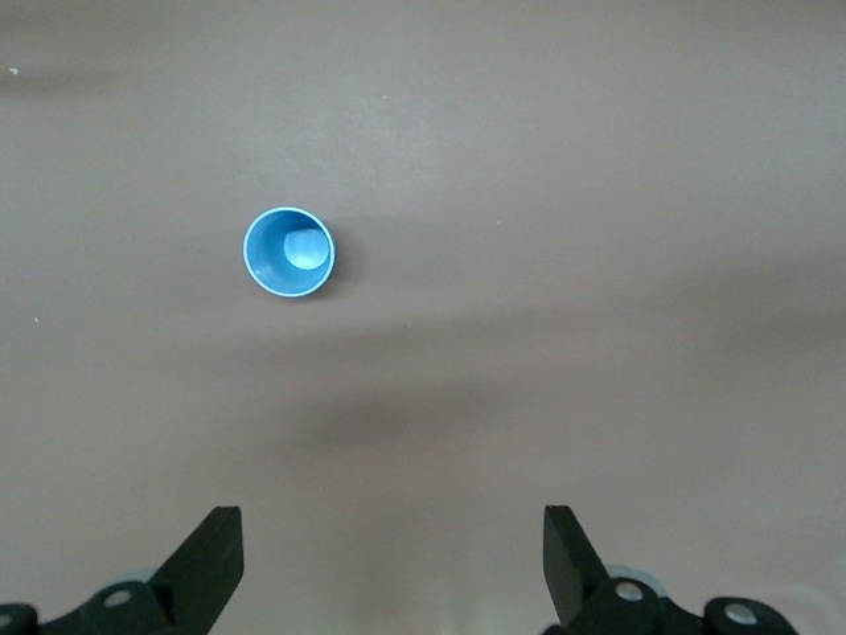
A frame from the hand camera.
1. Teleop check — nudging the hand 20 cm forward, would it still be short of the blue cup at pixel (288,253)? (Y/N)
Y.
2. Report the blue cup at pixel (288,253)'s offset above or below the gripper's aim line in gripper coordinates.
10.3 cm up.
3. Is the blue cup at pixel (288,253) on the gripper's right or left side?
Left.
